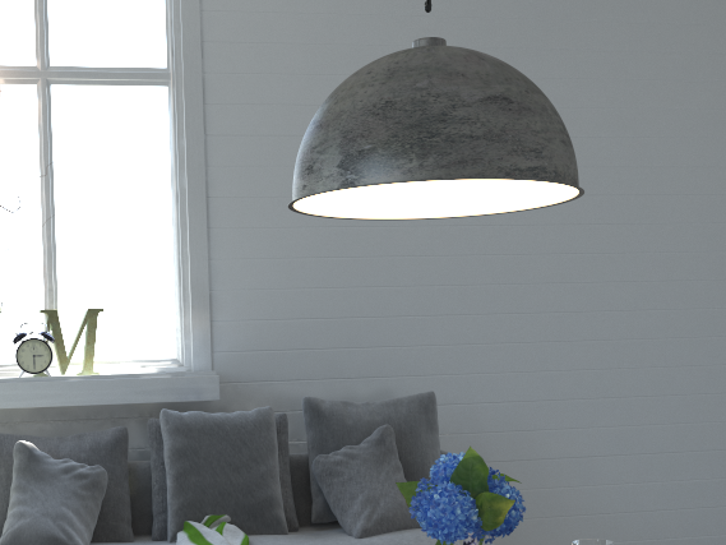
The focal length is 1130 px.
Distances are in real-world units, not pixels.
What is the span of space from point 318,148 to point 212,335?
3.28 metres

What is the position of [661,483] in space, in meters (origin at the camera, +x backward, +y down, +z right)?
(-5.88, 1.09, 1.54)

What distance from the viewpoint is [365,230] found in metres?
5.60

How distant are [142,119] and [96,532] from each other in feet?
6.56

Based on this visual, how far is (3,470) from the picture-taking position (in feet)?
15.2

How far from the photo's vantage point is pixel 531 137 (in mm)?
2138

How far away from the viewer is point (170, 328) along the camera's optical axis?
5.39m

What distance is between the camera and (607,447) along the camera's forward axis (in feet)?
19.1

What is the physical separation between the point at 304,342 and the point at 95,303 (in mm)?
1019

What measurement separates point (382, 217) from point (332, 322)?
2922 millimetres

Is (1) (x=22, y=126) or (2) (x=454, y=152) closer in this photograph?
(2) (x=454, y=152)

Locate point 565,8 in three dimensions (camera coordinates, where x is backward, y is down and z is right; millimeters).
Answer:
(-5944, -1331, 1023)

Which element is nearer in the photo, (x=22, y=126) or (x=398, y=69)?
(x=398, y=69)

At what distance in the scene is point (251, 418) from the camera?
484cm

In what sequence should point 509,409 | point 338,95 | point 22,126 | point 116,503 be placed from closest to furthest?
point 338,95
point 116,503
point 22,126
point 509,409

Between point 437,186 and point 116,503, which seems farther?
point 116,503

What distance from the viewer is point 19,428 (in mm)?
5118

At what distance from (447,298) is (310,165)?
3.52 meters

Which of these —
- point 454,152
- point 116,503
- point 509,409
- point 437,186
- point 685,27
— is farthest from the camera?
point 685,27

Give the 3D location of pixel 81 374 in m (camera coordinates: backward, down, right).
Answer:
(-5.11, 0.47, -1.29)

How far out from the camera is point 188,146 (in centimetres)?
540

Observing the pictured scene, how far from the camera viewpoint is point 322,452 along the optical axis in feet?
16.3

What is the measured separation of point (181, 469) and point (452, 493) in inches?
103
